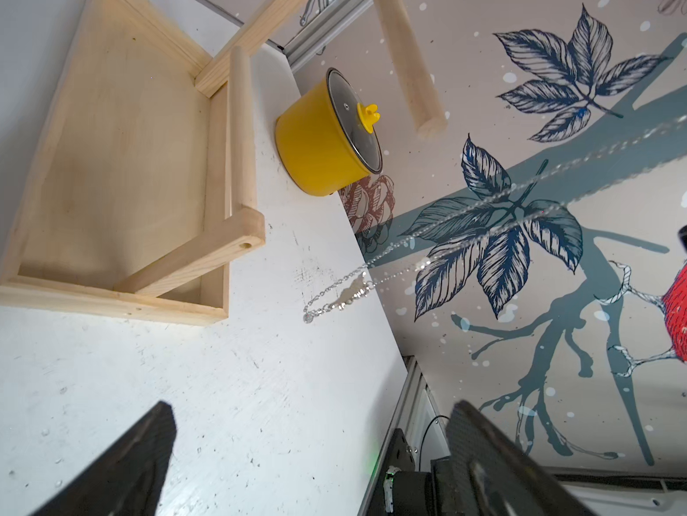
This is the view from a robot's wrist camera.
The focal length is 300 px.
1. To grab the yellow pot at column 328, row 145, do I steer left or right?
right
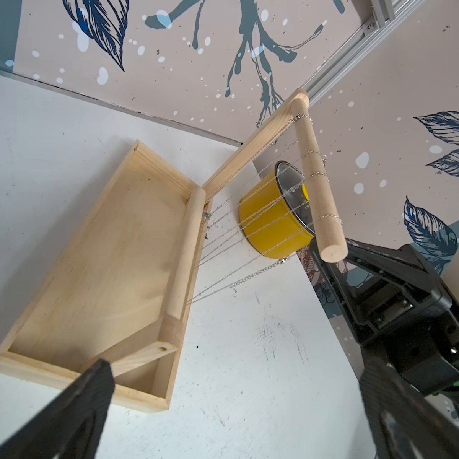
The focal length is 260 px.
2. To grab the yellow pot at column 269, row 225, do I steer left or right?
right
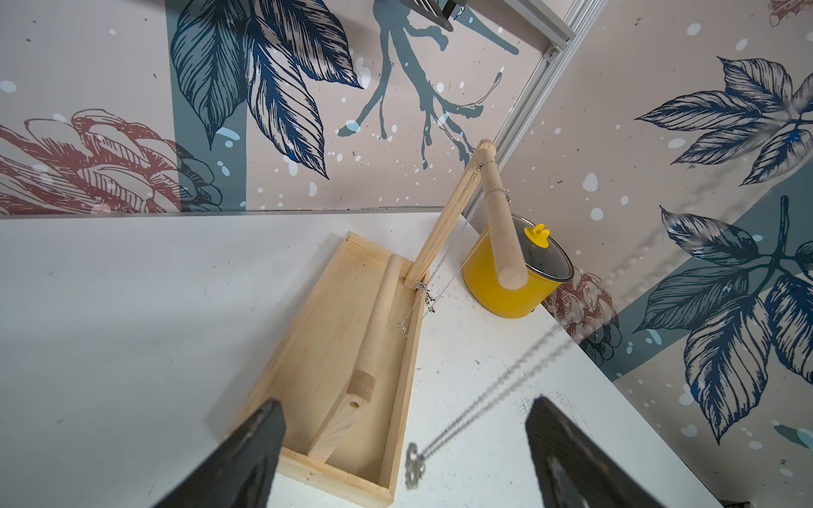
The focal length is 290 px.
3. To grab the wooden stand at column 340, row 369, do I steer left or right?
left
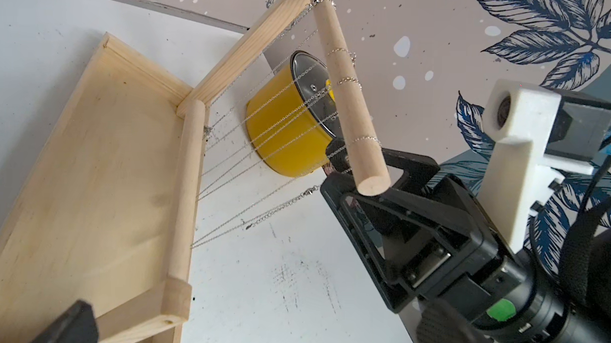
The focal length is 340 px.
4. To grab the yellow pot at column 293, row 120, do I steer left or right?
right
